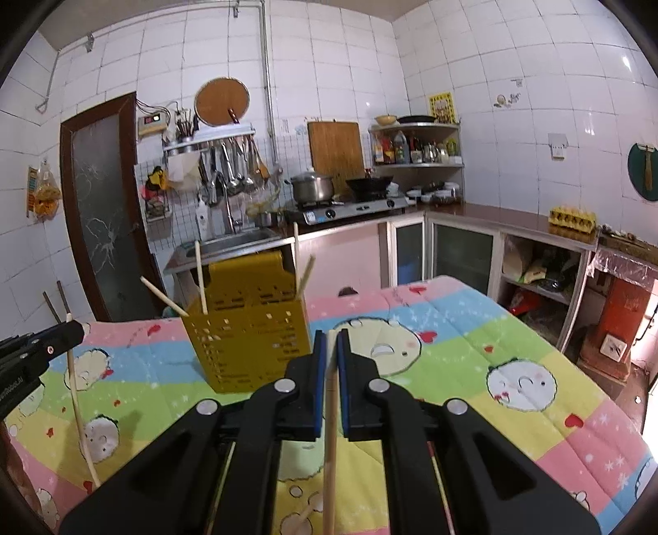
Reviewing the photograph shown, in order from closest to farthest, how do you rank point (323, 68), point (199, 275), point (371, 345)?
point (199, 275), point (371, 345), point (323, 68)

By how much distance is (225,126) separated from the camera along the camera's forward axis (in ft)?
4.30

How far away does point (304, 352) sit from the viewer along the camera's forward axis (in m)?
0.29

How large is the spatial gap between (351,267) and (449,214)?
666 mm

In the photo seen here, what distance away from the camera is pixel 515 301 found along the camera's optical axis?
3.880ft

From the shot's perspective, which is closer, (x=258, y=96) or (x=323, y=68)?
(x=258, y=96)

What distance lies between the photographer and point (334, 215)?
51.51 inches

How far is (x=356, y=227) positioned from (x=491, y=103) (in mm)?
1406

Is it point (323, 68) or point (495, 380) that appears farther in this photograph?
point (323, 68)

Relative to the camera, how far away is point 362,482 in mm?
171

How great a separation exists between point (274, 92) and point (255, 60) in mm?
318

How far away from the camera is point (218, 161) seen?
4.350 ft

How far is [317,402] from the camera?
2.84 inches

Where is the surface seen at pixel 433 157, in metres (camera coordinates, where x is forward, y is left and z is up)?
(1.649, -0.778, 0.847)

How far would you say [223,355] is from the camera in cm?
28.2

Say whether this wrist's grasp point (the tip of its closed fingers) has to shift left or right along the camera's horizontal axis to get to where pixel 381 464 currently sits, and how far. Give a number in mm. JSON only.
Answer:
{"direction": "right", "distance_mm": 49}

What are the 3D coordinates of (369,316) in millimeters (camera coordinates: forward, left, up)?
(435, -70, -80)

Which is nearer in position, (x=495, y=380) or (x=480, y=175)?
(x=495, y=380)

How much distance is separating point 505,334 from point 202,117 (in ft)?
5.78

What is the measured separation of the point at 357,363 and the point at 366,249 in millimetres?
1381

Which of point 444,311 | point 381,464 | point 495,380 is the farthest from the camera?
point 444,311

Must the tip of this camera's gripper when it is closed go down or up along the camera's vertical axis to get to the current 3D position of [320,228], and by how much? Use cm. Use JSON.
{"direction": "up", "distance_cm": 24.2}

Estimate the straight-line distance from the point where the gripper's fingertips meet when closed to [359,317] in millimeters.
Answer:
313

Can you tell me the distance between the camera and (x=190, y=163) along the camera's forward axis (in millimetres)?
1200

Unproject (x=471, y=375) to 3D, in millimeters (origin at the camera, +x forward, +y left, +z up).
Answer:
(263, -179, -132)

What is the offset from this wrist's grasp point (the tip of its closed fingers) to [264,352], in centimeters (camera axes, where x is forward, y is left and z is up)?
(15.7, 7.9, -6.2)

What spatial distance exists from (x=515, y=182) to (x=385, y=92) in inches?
52.02
